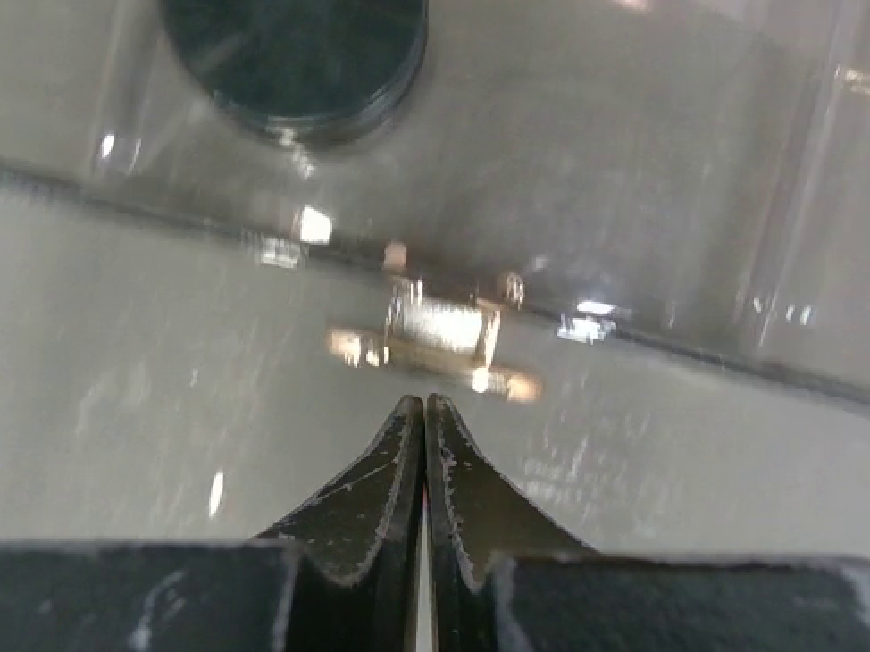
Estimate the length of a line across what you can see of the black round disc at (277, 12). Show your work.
True size ≈ 4.3 cm
Edges: (161, 12), (426, 12)
Size in pixels = 426 − 161 = 265 px
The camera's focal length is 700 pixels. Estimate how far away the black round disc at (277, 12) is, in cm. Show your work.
Distance = focal length × true size ÷ size in pixels = 700 × 4.3 ÷ 265 = 11.4 cm
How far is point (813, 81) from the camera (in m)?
0.164
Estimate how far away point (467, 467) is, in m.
0.103
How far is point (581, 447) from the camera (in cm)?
16.4
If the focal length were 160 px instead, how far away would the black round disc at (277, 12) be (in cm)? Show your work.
Distance = focal length × true size ÷ size in pixels = 160 × 4.3 ÷ 265 = 2.6 cm
